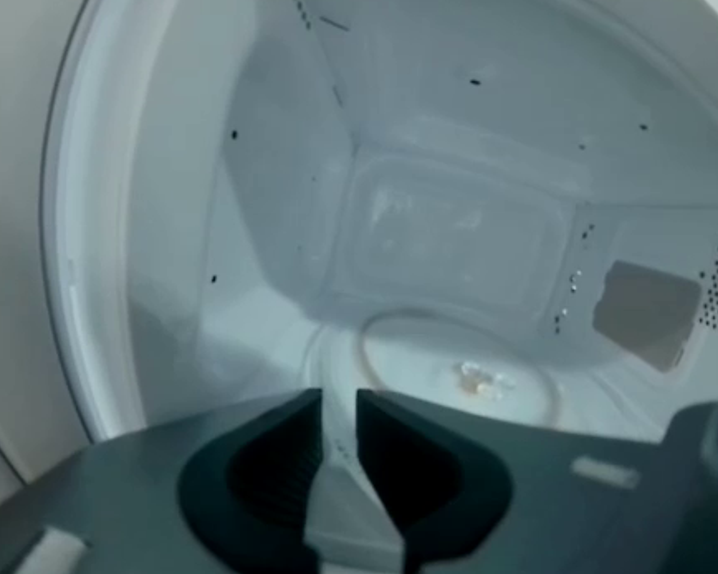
Of the surface at (x=366, y=275) and the surface at (x=460, y=91), the one with the larger depth is the surface at (x=366, y=275).
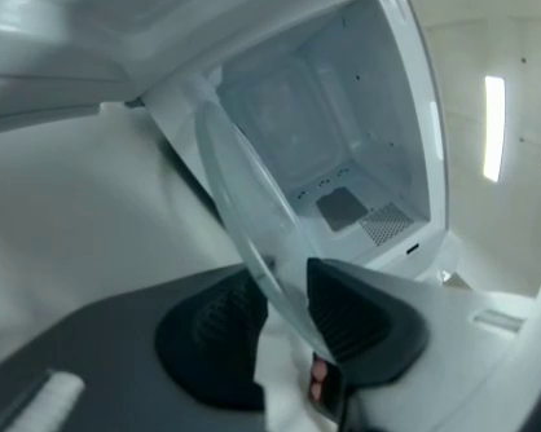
Of the surface at (x=366, y=71) and the surface at (x=430, y=273), the one with the larger depth is the surface at (x=430, y=273).
